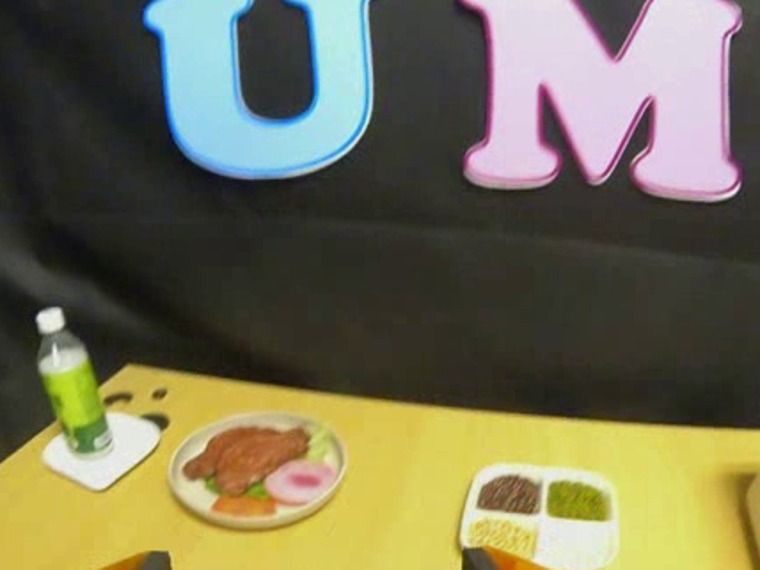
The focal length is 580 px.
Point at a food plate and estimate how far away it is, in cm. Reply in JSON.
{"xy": [286, 492], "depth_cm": 60.8}
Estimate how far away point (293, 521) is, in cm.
57.9
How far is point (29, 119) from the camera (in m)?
0.829
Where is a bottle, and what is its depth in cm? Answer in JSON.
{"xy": [66, 373], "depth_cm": 63.8}
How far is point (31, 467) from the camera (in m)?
0.672
